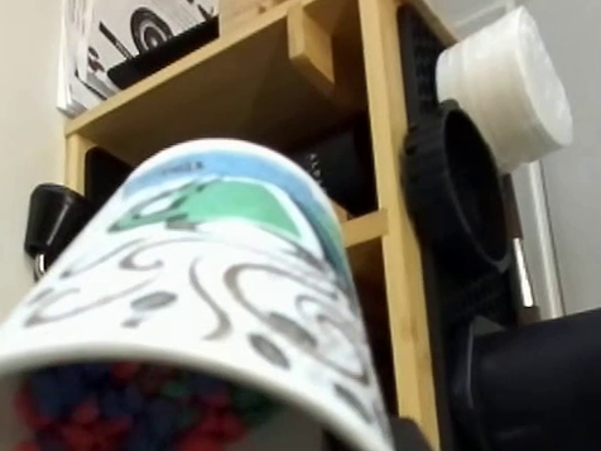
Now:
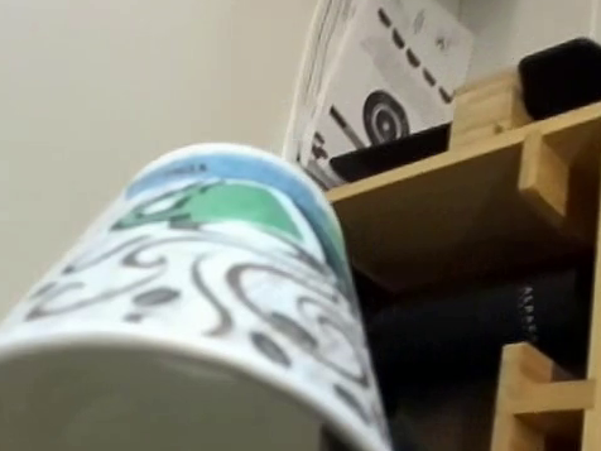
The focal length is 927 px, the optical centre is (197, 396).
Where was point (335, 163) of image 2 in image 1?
[111, 73]
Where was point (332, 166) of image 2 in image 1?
[109, 76]
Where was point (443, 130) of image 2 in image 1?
[211, 22]
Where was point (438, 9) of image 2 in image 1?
out of view
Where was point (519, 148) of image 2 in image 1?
[284, 22]
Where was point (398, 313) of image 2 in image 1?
hidden
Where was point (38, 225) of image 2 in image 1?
out of view
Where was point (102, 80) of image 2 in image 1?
out of view
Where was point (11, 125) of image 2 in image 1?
out of view
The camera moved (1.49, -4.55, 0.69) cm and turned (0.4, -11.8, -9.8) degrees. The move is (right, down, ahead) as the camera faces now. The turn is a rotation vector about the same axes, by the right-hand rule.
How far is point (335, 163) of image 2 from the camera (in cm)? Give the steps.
Same point in image 1: (111, 73)
Lens distortion: small
Corrected for the turn = (111, 73) rotated by (-0.4, 11.8, 9.8) degrees = (358, 84)
Parallax in y = 84 - 163 = -79 px
Pixels from centre = 84 - 396 = -312 px
Depth = (focal length * move down - pixels from centre * move ahead) / parallax = (927 * (-4.55) - (-312) * 0.69) / (-79) = (-4217.85 - (-215.28)) / (-79) = -4002.57 / (-79) = 50.7 cm
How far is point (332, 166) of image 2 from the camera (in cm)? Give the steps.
Same point in image 1: (109, 76)
Lens distortion: small
Corrected for the turn = (109, 76) rotated by (-0.4, 11.8, 9.8) degrees = (355, 87)
Parallax in y = 87 - 166 = -79 px
Pixels from centre = 87 - 396 = -309 px
Depth = (focal length * move down - pixels from centre * move ahead) / parallax = (927 * (-4.55) - (-309) * 0.69) / (-79) = (-4217.85 - (-213.21)) / (-79) = -4004.64 / (-79) = 50.7 cm
